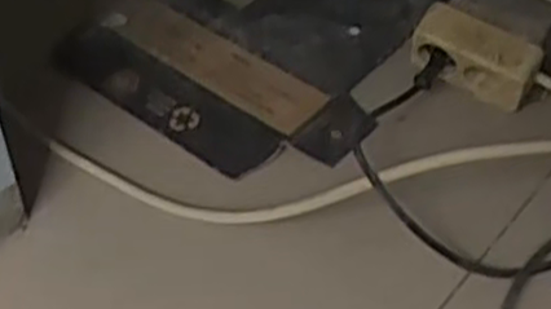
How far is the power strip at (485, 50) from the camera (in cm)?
80.1
